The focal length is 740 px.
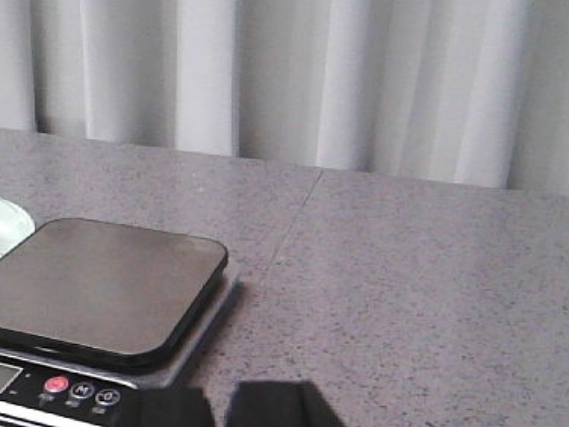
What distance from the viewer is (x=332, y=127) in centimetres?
74.1

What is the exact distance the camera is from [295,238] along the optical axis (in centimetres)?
59.8

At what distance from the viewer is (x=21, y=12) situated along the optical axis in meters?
0.772

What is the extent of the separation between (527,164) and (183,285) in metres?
0.412

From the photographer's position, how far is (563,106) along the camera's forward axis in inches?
27.82

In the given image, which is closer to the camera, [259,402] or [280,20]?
[259,402]

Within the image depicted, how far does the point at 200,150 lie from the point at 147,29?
137mm

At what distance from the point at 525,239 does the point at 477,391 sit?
0.222 m

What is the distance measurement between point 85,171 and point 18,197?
0.083m

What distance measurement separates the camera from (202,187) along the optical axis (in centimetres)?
68.9

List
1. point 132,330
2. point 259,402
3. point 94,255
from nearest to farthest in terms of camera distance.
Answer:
point 259,402, point 132,330, point 94,255

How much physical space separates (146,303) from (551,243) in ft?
1.143

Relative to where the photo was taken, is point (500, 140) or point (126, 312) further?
point (500, 140)

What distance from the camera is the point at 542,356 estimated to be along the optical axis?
18.42 inches

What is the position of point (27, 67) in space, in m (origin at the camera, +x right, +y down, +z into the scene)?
(-0.279, -0.160, 0.796)

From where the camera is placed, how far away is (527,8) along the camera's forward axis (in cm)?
65.9

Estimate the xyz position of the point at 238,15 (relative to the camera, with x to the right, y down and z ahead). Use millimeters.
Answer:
(-44, -187, 713)

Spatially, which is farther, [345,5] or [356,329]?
[345,5]

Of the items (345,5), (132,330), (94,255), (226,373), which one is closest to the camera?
(132,330)

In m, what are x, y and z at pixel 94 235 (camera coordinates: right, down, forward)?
(-0.130, 0.015, 0.499)

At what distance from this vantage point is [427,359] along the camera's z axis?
456 mm

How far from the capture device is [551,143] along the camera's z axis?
722mm

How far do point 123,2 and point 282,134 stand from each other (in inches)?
8.22
